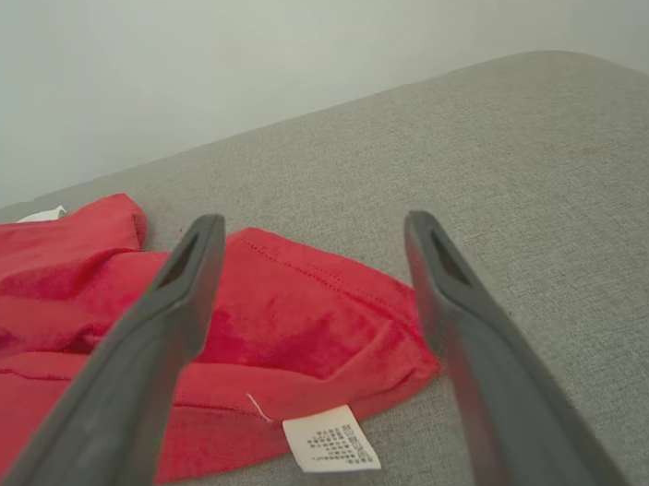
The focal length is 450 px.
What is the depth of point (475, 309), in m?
0.080
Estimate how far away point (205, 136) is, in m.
0.649
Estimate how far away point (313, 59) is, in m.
0.616
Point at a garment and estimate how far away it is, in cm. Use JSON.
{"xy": [294, 318], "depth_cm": 20.7}
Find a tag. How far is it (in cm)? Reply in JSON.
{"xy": [330, 439], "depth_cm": 17.2}
